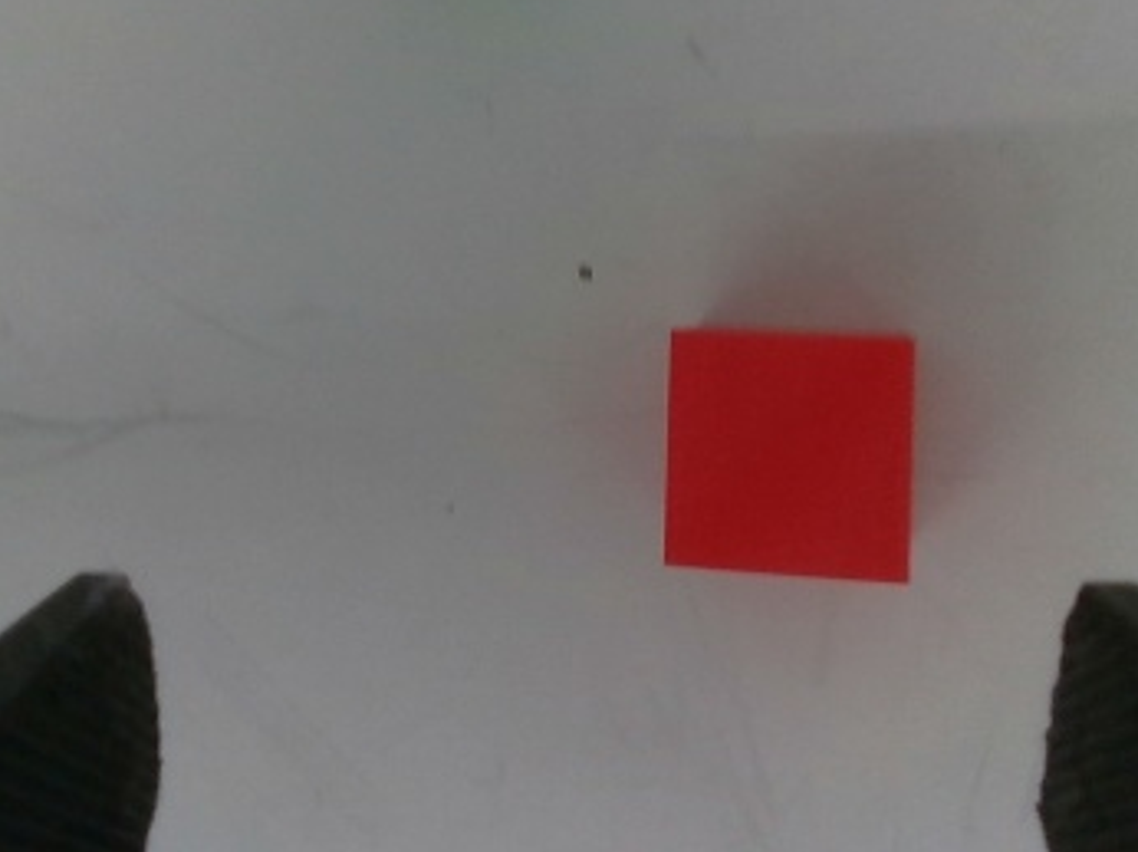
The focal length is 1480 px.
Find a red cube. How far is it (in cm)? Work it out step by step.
Pixel: (794, 452)
Edges: (664, 449), (914, 459)
Apparent size = sqrt((914 - 664)^2 + (459 - 449)^2) = 250 px
True size ≈ 5.0 cm
Depth = focal length * true size / apparent size = 1480 * 5.0 / 250 = 29.6 cm
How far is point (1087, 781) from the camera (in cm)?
11.1
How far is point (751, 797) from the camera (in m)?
0.35
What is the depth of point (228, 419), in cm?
38.2
